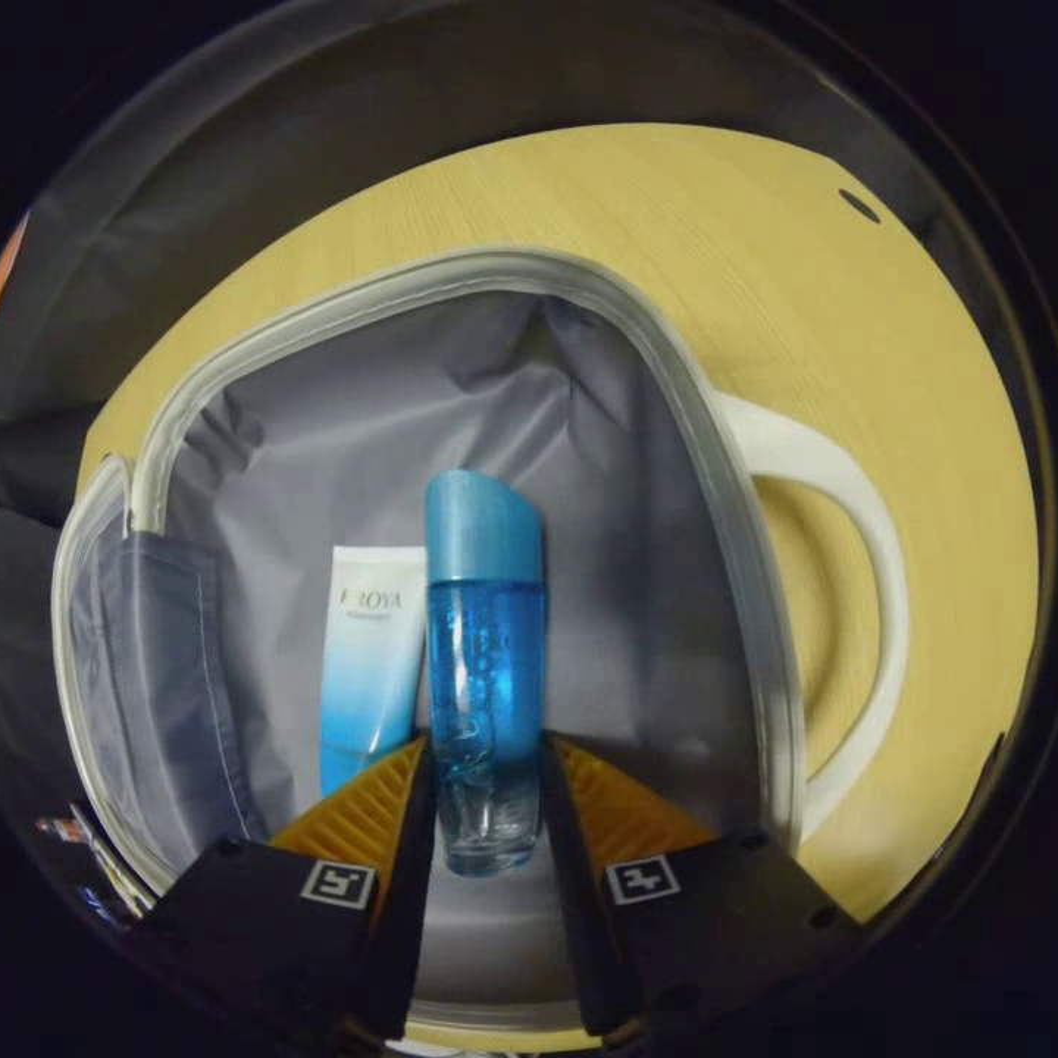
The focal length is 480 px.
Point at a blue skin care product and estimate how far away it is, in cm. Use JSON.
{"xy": [482, 519], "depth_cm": 16.6}
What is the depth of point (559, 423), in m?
0.187
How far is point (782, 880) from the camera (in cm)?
5.6
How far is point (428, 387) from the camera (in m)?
0.203
